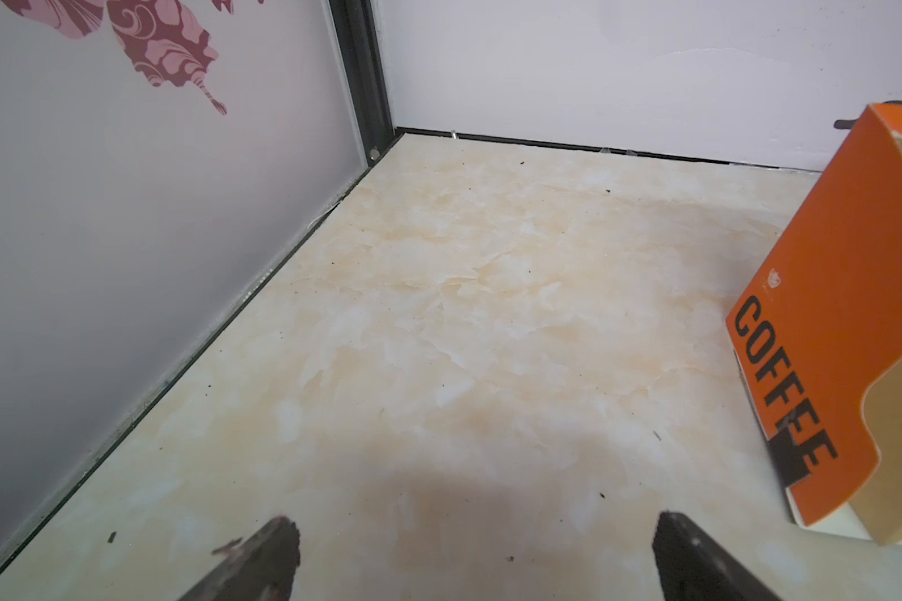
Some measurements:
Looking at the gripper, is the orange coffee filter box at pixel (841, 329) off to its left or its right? Right
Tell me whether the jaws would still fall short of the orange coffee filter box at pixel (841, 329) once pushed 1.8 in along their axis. Yep
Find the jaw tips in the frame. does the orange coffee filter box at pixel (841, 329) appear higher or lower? Higher
